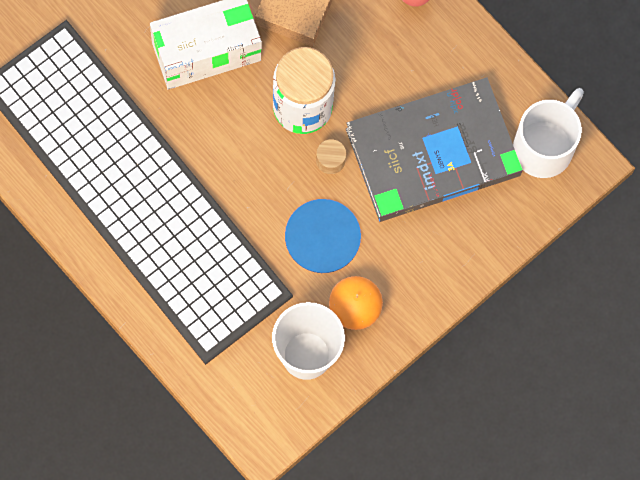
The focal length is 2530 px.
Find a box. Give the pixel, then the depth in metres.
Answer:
(205, 42), 2.961 metres

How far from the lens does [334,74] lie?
2.921 m

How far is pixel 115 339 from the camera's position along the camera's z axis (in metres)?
3.557

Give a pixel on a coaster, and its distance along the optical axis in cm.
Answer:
[322,236], 297.5 cm

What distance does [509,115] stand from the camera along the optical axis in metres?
3.024

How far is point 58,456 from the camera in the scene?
11.524 feet

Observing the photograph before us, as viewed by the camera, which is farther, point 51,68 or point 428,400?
point 428,400

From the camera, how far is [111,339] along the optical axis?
3.557 metres

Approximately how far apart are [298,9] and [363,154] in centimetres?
19.4

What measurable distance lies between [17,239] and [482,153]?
873 mm

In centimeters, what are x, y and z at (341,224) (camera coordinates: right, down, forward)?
(2.5, -1.8, 297.9)

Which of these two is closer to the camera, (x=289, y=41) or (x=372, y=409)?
(x=289, y=41)

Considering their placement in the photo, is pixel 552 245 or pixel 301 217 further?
pixel 552 245

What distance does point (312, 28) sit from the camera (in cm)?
301.3

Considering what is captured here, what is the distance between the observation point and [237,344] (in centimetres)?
294.3

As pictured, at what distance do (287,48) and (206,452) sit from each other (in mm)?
723

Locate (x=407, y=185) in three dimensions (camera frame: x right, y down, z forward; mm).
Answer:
(103, -64, 2973)

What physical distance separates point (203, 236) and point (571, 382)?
0.802 m

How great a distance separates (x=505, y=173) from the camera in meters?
2.980
